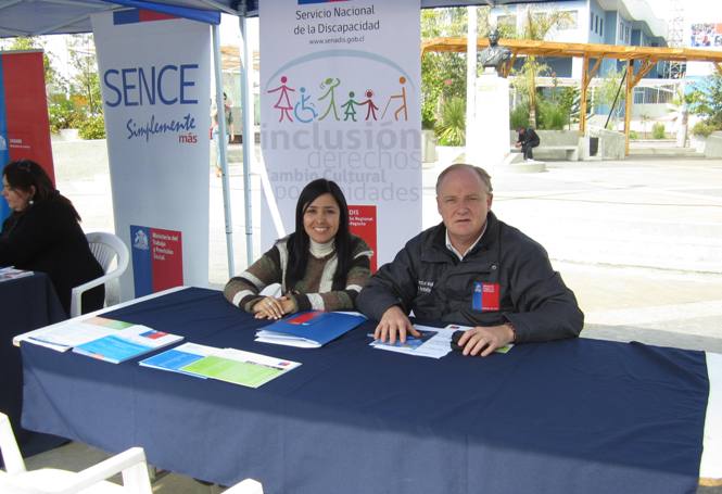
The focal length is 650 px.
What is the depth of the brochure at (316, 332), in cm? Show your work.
Edge pixels: (257, 329), (353, 329)
True span ≈ 32.7 cm
Span in the image = 353 − 257 = 96 px
Depth = focal length × true span / span in the image = 650 × 32.7 / 96 = 221.4 cm
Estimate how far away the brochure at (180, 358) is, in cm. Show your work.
Edge pixels: (138, 362), (206, 376)
True span ≈ 21.2 cm
Span in the image = √((206 − 138)² + (376 − 362)²) = 69 px
Depth = focal length × true span / span in the image = 650 × 21.2 / 69 = 199.7 cm
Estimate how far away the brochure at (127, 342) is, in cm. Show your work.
Edge pixels: (72, 351), (183, 337)
True span ≈ 36.2 cm
Span in the image = √((183 − 72)² + (351 − 337)²) = 112 px
Depth = focal length × true span / span in the image = 650 × 36.2 / 112 = 210.1 cm
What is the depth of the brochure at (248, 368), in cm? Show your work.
Edge pixels: (181, 370), (300, 363)
True span ≈ 34.4 cm
Span in the image = √((300 − 181)² + (370 − 363)²) = 119 px
Depth = focal length × true span / span in the image = 650 × 34.4 / 119 = 187.9 cm
